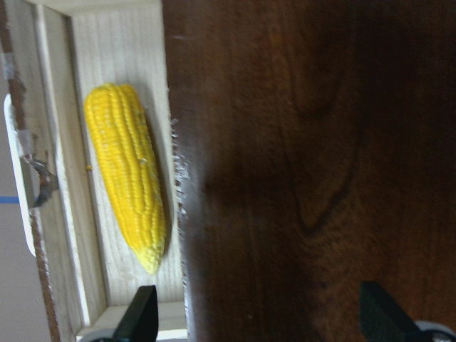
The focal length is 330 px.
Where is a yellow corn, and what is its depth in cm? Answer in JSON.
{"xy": [112, 108], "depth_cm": 27.7}
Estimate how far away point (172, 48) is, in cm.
16.7
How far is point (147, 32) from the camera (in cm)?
30.2
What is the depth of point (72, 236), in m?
0.293
